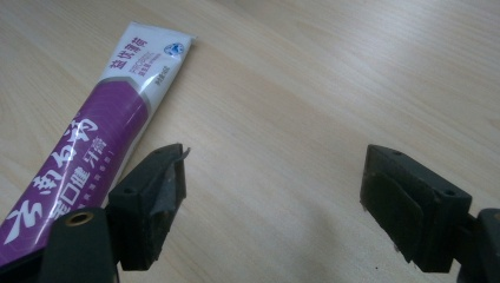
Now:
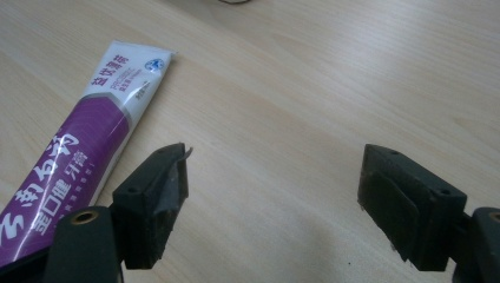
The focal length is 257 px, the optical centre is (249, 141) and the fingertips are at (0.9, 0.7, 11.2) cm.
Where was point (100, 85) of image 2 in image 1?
[119, 68]
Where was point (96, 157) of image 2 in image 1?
[115, 145]
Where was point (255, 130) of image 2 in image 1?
[277, 122]
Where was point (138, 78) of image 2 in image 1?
[157, 62]
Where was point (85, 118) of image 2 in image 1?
[103, 103]
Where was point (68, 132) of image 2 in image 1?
[87, 117]
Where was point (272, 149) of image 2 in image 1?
[296, 143]
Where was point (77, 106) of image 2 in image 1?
[95, 90]
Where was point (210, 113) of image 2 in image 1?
[231, 103]
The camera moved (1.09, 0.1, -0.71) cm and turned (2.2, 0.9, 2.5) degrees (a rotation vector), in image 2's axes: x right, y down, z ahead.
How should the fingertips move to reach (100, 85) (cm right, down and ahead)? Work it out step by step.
Match in image 1: (119, 68)
Lens distortion: small
With the camera's turn undone = (119, 68) rotated by (-2.2, -0.9, -2.5) degrees = (112, 84)
Shift in x = 112 − 100 = 12 px
Pixels from centre = 112 − 249 = -137 px
Depth = (focal length × move right − pixels from centre × move ahead) / shift = (257 × 1.09 − (-137) × (-0.71)) / 12 = (280.13 − 97.27) / 12 = 182.86 / 12 = 15.2 cm
Right of the camera = (x − centre x) × depth / focal length = (100 − 249) × 15.2 / 257 = -8.8 cm
Down from the camera = (y − centre y) × depth / focal length = (85 − 141) × 15.2 / 257 = -3.3 cm
Offset = (right, down, depth) − fingertips = (-8.8, -3.3, 15.2) − (0.9, 0.7, 11.2) = (-9.7, -4.0, 4.0) cm
Would closing now pinch that exact spot? no
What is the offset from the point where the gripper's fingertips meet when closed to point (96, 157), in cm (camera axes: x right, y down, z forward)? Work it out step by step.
Match in image 1: (115, 145)
Lens distortion: small
With the camera's turn undone = (115, 145) rotated by (-2.2, -0.9, -2.5) degrees = (110, 161)
Shift in x = 110 − 96 = 14 px
Pixels from centre = 110 − 249 = -139 px
Depth = (focal length × move right − pixels from centre × move ahead) / shift = (257 × 1.09 − (-139) × (-0.71)) / 14 = (280.13 − 98.69) / 14 = 181.44 / 14 = 13.0 cm
Right of the camera = (x − centre x) × depth / focal length = (96 − 249) × 13.0 / 257 = -7.7 cm
Down from the camera = (y − centre y) × depth / focal length = (157 − 141) × 13.0 / 257 = 0.8 cm
Offset = (right, down, depth) − fingertips = (-7.7, 0.8, 13.0) − (0.9, 0.7, 11.2) = (-8.6, 0.1, 1.8) cm
Would closing now pinch that exact spot? no
